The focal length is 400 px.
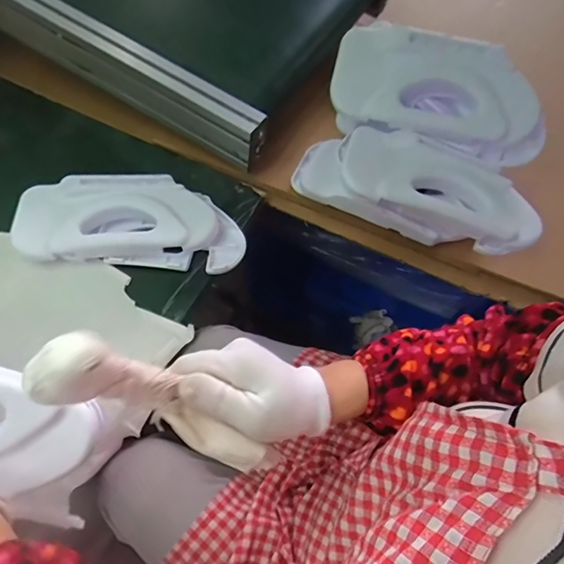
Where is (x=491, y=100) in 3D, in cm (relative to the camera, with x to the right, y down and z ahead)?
(26.7, -23.2, 51.6)

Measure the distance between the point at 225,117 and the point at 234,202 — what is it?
120mm

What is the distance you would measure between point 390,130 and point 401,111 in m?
0.026

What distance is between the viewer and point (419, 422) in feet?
0.894

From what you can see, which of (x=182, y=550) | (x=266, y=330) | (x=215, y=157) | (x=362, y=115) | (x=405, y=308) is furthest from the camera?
(x=266, y=330)

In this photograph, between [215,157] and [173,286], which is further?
[215,157]

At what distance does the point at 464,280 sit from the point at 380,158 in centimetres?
19.8

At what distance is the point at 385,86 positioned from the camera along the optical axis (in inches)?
20.16

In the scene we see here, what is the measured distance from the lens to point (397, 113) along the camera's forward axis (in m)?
0.522

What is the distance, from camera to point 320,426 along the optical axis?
29.5 centimetres

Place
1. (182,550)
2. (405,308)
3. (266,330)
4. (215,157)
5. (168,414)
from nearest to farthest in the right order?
(168,414)
(182,550)
(215,157)
(405,308)
(266,330)

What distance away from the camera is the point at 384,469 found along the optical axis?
28.8cm

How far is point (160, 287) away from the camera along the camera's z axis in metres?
0.537

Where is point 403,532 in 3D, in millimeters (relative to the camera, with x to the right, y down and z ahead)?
(67, 138, 222)

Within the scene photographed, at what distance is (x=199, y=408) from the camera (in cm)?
26.5

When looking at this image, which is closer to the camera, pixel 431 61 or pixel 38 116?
pixel 431 61

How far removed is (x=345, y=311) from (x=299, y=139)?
401 millimetres

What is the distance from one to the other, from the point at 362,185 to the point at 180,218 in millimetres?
237

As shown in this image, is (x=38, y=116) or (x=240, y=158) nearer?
(x=240, y=158)

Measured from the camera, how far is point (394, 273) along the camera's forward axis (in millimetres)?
725

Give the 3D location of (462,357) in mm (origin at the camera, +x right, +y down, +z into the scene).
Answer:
(151, 63, 337)

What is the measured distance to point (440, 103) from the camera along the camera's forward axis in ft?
1.798

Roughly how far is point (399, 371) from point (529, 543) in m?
0.148
